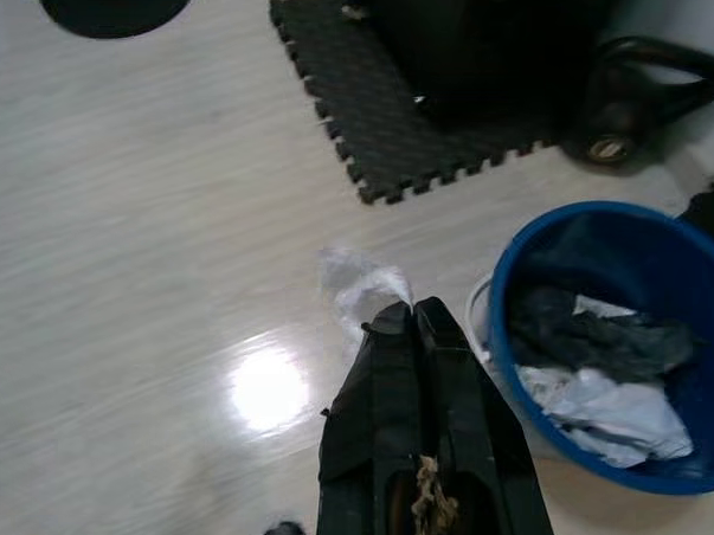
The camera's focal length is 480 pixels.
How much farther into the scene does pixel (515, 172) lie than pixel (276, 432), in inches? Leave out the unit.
7.3
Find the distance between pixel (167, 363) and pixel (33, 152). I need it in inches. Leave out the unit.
20.5
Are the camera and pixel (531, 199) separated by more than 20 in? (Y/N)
Y.
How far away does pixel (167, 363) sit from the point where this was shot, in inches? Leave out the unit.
29.7
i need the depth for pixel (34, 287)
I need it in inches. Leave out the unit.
32.6
